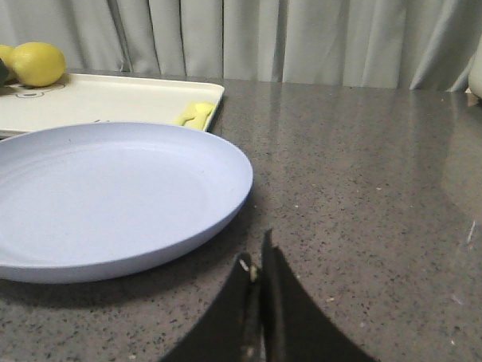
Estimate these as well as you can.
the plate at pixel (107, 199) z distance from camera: 13 in.
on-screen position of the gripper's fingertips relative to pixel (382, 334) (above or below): Above.
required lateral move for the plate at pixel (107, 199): Left.
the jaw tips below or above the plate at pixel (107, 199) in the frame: Below.
